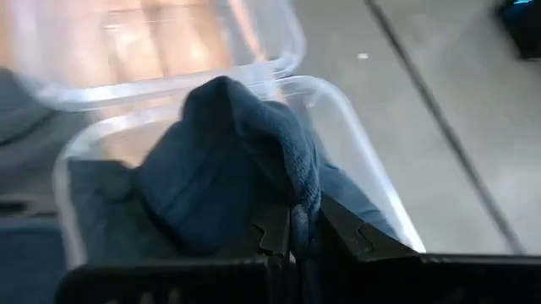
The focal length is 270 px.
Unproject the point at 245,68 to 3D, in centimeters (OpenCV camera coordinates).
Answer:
(-2.1, -5.9, 19.4)

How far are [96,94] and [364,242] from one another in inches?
6.71

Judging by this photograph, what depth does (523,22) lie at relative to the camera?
76.16 inches

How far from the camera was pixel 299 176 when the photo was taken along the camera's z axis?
0.09 meters

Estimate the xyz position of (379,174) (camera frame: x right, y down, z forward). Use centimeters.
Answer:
(7.2, 1.5, 19.0)

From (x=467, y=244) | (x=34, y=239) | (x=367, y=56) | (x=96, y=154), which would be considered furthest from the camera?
(x=367, y=56)

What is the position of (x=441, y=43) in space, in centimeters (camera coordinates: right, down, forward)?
(112.7, -74.2, 184.2)

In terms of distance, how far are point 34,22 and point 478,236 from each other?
5.793 ft

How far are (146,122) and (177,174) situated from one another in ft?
0.19

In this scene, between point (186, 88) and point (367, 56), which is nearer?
point (186, 88)

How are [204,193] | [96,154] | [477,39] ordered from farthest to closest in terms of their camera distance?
[477,39] > [96,154] > [204,193]

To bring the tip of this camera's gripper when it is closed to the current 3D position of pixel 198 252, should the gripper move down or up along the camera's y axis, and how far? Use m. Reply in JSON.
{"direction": "down", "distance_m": 0.027}

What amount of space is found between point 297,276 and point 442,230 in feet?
4.99

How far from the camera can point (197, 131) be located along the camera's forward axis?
12.9 centimetres

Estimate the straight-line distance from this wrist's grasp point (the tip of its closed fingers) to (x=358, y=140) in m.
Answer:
0.10

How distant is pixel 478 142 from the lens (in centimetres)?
159.2

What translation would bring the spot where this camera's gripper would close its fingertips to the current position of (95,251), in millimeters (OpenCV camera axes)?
(-97, 29, 20)

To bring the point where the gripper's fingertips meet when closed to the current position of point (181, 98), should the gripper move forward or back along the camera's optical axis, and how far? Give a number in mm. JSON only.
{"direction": "forward", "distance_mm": 66}

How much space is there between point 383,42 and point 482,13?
3.459 ft

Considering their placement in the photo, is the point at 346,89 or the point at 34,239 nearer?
the point at 34,239

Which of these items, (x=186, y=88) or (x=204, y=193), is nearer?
(x=204, y=193)

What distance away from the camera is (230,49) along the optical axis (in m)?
0.38

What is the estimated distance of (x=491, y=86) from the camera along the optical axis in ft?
5.90

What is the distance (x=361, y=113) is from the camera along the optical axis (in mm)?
1464

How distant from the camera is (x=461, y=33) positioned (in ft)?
6.35

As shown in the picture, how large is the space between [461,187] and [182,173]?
1681 mm

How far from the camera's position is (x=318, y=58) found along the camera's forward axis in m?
1.53
